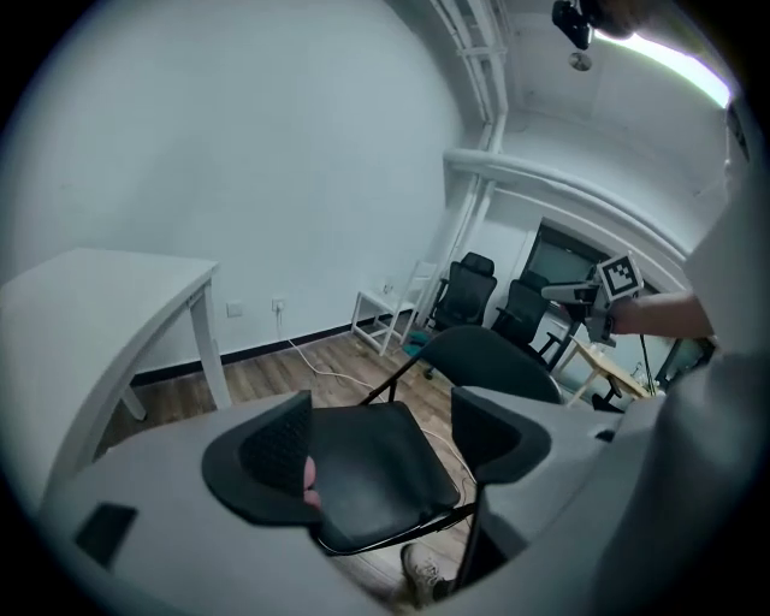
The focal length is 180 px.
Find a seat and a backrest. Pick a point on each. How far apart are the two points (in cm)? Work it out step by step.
Seat: pixel (389, 452), depth ≈ 42.6 cm
Backrest: pixel (469, 289), depth ≈ 178.1 cm
Offset across the image ≈ 106.7 cm
Depth offset = 178.1 − 42.6 = 135.5 cm
Distance = √(offset across the image² + depth offset²) = √(106.7² + 135.5²) = 172.5 cm
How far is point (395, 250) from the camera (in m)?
1.723
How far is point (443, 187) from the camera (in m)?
1.871
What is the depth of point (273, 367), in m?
1.007
